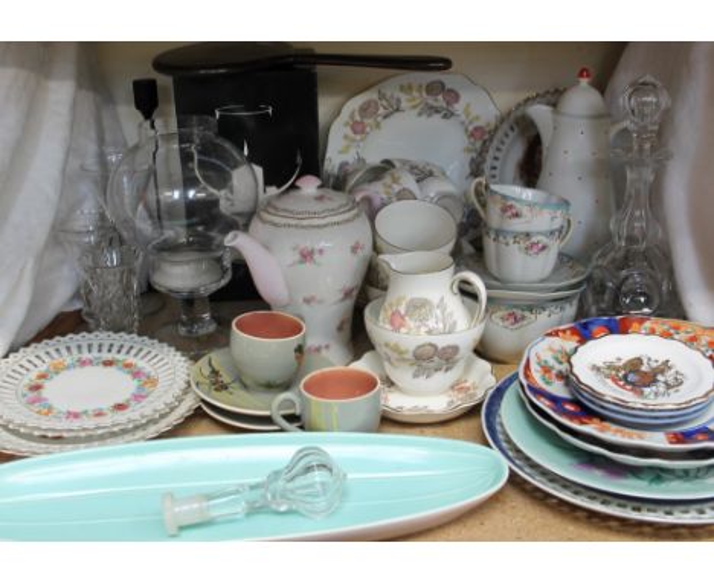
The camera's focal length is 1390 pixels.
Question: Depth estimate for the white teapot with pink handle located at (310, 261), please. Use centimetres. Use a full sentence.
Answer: From where the picture was taken, the white teapot with pink handle located at (310, 261) is about 138.2 centimetres away.

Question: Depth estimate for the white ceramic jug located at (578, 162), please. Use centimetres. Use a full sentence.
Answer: From where the picture was taken, the white ceramic jug located at (578, 162) is about 150.4 centimetres away.

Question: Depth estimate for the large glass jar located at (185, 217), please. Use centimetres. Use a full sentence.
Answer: From where the picture was taken, the large glass jar located at (185, 217) is about 149.6 centimetres away.

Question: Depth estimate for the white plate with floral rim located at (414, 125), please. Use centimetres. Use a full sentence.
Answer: From where the picture was taken, the white plate with floral rim located at (414, 125) is about 162.1 centimetres away.

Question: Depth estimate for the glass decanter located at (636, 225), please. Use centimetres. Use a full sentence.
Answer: From where the picture was taken, the glass decanter located at (636, 225) is about 146.9 centimetres away.

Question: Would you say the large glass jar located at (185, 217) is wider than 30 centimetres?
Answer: no

